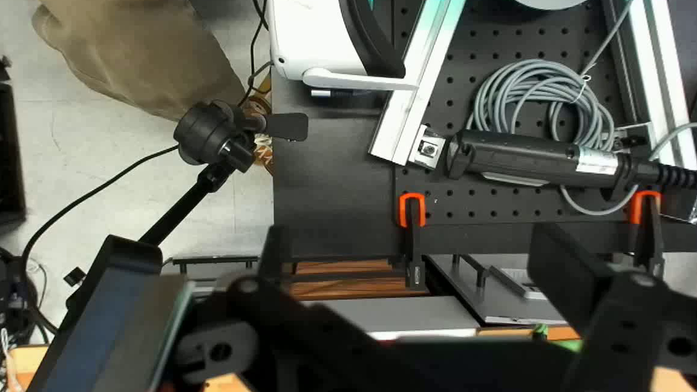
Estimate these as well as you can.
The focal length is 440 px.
The photo places the spot at (376, 35) at a depth of 379 millimeters.
The distance separating the spot at (687, 0) and the spot at (531, 56) is roughly 196 millimeters.
Measured point to point, the spot at (350, 227) and the spot at (444, 115) are 176 millimeters apart.
Taking depth into account, the spot at (141, 130) and the spot at (376, 35) are 1061 millimeters apart.
